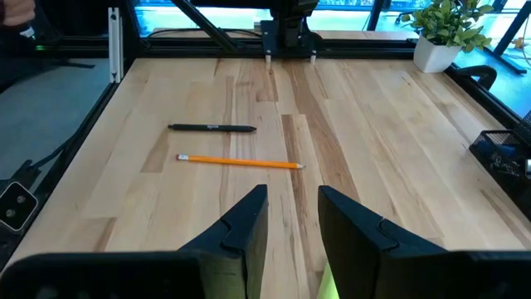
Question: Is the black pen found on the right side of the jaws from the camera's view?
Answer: no

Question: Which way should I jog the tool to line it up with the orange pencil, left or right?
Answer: left

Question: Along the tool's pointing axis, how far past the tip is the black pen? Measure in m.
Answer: approx. 0.333 m

